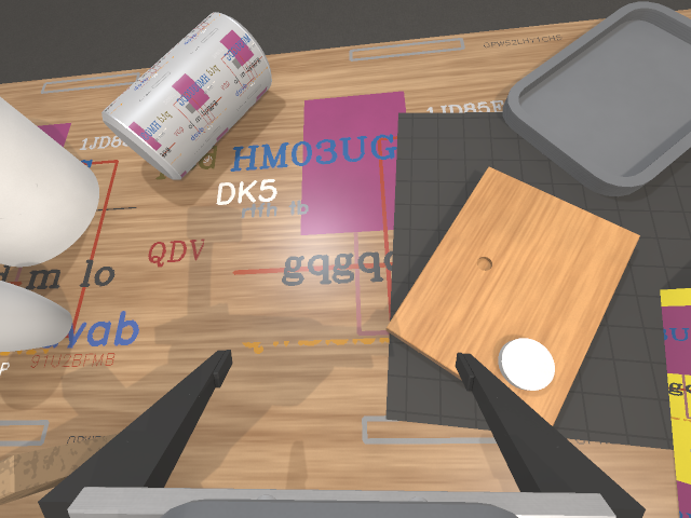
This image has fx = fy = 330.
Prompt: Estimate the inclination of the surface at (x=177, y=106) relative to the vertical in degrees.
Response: 46 degrees.

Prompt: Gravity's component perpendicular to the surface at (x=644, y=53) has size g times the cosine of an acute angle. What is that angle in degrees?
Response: 0 degrees.

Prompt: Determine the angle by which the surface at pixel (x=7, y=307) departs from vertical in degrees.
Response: 2 degrees.

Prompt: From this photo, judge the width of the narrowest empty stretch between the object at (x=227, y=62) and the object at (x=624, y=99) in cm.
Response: 19.4cm.

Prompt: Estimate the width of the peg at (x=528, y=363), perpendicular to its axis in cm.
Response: 2.9cm.

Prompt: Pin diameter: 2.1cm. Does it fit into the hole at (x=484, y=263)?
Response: No.

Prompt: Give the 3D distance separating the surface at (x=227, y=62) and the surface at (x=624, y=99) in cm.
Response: 31.2cm.

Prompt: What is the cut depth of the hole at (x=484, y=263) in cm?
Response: 0.4cm.

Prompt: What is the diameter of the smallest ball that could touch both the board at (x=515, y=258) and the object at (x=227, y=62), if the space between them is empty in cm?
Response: 19.1cm.

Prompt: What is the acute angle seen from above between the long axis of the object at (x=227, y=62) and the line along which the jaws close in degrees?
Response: 54 degrees.

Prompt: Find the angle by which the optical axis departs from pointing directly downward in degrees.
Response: 21 degrees.

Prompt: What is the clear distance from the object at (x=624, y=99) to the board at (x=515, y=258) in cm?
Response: 2.8cm.

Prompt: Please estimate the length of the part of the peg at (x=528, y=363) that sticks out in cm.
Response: 0.6cm.

